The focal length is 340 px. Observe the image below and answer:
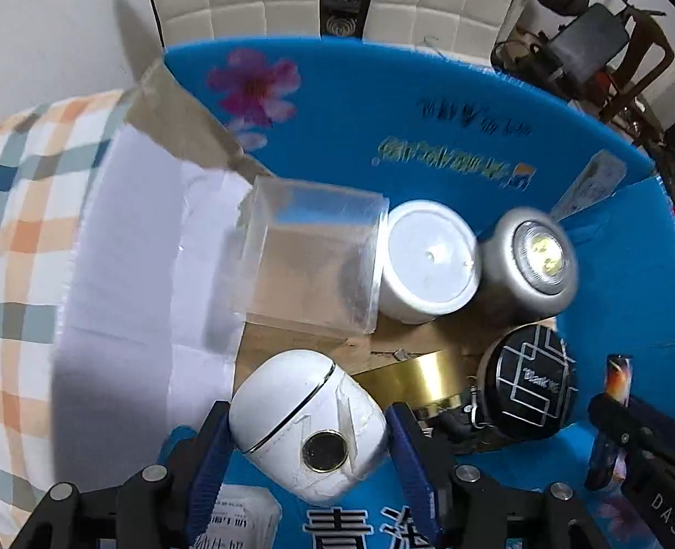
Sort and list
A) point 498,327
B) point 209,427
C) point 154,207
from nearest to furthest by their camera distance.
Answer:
1. point 209,427
2. point 154,207
3. point 498,327

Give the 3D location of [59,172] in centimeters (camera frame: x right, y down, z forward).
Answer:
(-24.5, -10.4, 21.5)

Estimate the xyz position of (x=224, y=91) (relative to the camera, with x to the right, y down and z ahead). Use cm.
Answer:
(-5.5, -9.7, 14.8)

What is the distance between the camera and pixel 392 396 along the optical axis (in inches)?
5.76

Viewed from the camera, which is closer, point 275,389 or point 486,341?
point 275,389

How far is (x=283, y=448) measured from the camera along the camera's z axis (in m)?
0.09

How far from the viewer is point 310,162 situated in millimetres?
190

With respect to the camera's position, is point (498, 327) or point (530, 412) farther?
point (498, 327)

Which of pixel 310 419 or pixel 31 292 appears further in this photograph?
pixel 31 292

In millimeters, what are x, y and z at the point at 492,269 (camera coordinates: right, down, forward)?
(89, -5, 178)

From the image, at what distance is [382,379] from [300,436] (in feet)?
0.21

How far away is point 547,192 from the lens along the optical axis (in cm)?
20.0

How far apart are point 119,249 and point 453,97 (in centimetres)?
17.7

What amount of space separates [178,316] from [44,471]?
0.18 meters

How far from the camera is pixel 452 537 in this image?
54mm

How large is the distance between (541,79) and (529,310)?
62.77 inches

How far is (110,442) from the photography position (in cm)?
10.0

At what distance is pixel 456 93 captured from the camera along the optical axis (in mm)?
153

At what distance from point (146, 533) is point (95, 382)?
0.257ft

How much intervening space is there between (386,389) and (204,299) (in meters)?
0.11

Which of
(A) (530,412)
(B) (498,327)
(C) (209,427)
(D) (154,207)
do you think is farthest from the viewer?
(B) (498,327)

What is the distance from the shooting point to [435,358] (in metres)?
0.15

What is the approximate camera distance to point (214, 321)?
0.595ft
